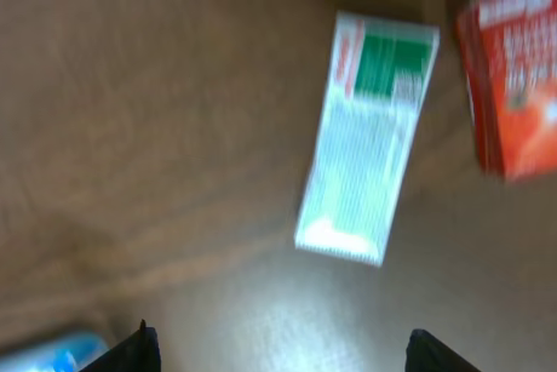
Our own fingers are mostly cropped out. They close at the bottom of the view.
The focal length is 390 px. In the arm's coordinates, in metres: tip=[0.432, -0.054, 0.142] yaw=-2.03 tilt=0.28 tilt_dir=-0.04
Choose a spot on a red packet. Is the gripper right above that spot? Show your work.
Red packet: pixel (556, 52)
Going straight down, the gripper lands at: (309, 241)
Gap right in the image ~ 0.110 m
Gap up in the image ~ 0.095 m
Image right, in the arm's axes = (cos(yaw), sin(yaw)) = (cos(-2.03), sin(-2.03)) = (-0.443, -0.896)
Image up, in the arm's axes = (-sin(yaw), cos(yaw)) = (0.896, -0.443)
Move = gap right * image right + gap up * image up = 0.110 * (-0.443, -0.896) + 0.095 * (0.896, -0.443) = (0.036, -0.141) m
Target = tip + move = (0.432, -0.054) + (0.036, -0.141) = (0.468, -0.195) m
Length of the move = sqrt(0.036**2 + (-0.141)**2) = 0.146 m
Lined up (within 0.02 m)? 0.146 >= 0.02, so no
